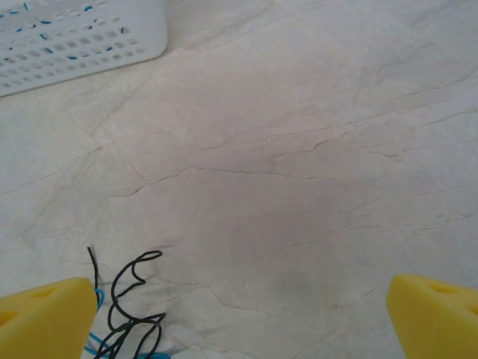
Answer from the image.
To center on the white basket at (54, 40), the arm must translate left.
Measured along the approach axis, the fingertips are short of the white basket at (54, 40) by 16.4 cm.
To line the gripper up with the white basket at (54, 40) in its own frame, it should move 13.3 cm to the left and 7.0 cm up.
